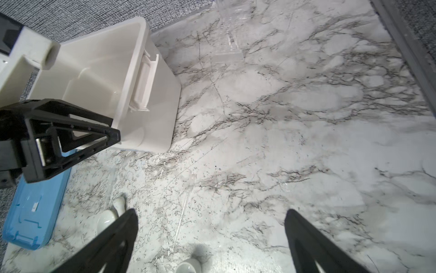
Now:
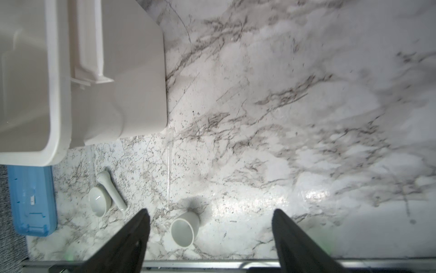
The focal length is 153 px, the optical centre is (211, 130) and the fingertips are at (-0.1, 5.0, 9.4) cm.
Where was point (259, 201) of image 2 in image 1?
[260, 263]
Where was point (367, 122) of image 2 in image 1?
[354, 214]
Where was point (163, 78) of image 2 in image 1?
[197, 134]
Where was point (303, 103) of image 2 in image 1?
[306, 185]
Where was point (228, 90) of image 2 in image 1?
[247, 157]
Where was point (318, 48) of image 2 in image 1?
[319, 147]
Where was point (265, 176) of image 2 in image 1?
[269, 240]
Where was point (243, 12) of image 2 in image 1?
[267, 106]
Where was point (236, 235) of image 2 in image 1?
out of view
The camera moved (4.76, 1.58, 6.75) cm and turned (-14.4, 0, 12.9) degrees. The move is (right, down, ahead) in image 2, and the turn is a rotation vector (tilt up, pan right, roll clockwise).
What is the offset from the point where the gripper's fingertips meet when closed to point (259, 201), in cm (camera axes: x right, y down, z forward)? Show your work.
In image 1: (260, 263)
Lens distortion: small
Without the rotation = (260, 263) rotated by (14.4, 0, -12.9) degrees = (273, 196)
Shift in x = 273 − 259 = 14 px
Pixels from centre = 273 − 211 = 62 px
Depth = (focal length × move right − pixels from centre × move ahead) / shift = (153 × 4.76 − 62 × 6.75) / 14 = (728.28 − 418.5) / 14 = 309.78 / 14 = 22.1 cm
Right of the camera ≈ 6.9 cm
Down from the camera ≈ 9.6 cm
Offset = (right, down, depth) − fingertips = (6.9, 9.6, 22.1) − (-0.1, 5.0, 9.4) = (7.0, 4.6, 12.7) cm
Would closing now pinch that exact spot? no
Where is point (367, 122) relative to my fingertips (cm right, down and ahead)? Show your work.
In image 1: (354, 214)
Lens distortion: small, but non-square pixels can throw off triangulation
Estimated depth ≈ 18.1 cm
Right of the camera = (x − centre x) × depth / focal length = (367 − 211) × 18.1 / 153 = 18.5 cm
Down from the camera = (y − centre y) × depth / focal length = (122 − 130) × 18.1 / 153 = -0.9 cm
Offset = (right, down, depth) − fingertips = (18.5, -0.9, 18.1) − (-0.1, 5.0, 9.4) = (18.6, -5.9, 8.7) cm
Would closing now pinch that exact spot? no
